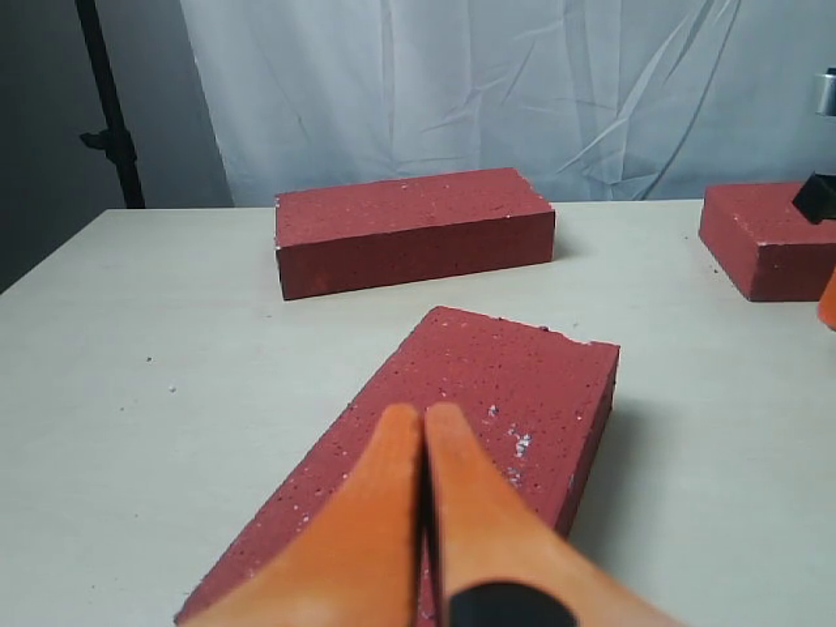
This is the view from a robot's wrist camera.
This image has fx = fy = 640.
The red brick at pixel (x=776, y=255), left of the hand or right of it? right
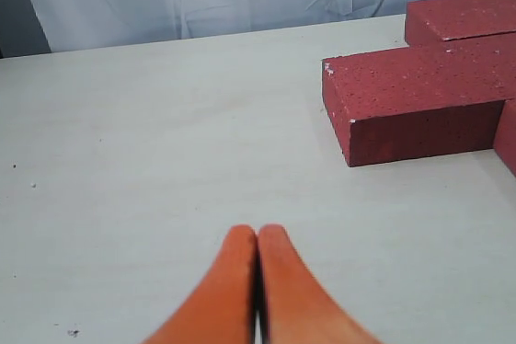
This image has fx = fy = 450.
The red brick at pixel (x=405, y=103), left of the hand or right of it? right
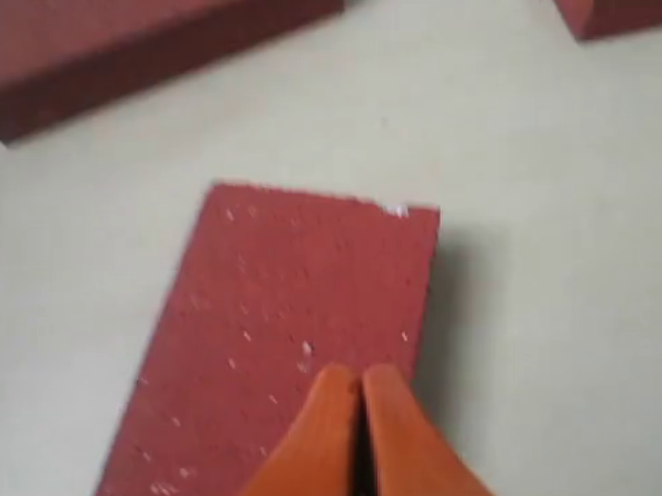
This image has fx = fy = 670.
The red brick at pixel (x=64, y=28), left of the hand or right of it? left
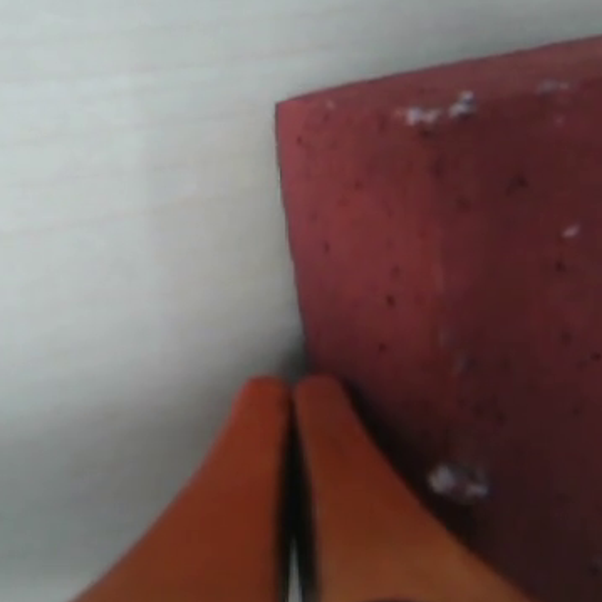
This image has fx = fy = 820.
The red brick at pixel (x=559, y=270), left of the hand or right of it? right
